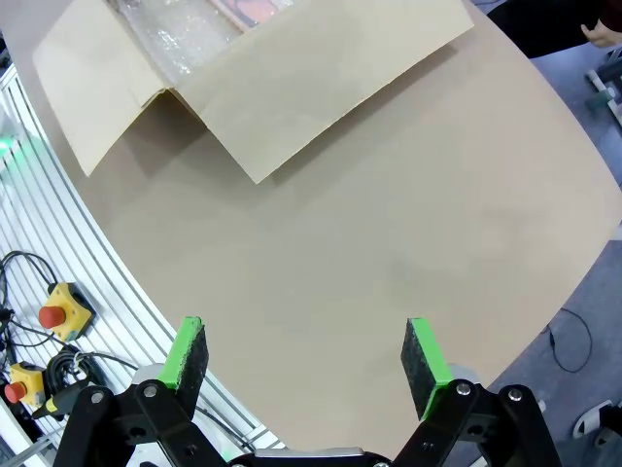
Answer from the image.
So which is further, the spot at pixel x=520, y=91 or the spot at pixel x=59, y=214?
the spot at pixel x=59, y=214

What's the depth of the spot at pixel x=535, y=165 in this frame?
38.6 cm

Guess how far the spot at pixel x=547, y=143 is from the lens.
38.6 cm

the camera and the spot at pixel x=58, y=381 less than 30 cm apart? Reply YES or NO.
NO

From the camera's viewpoint, is the spot at pixel x=519, y=283 closer in than the spot at pixel x=455, y=397? Reply YES or NO.
NO

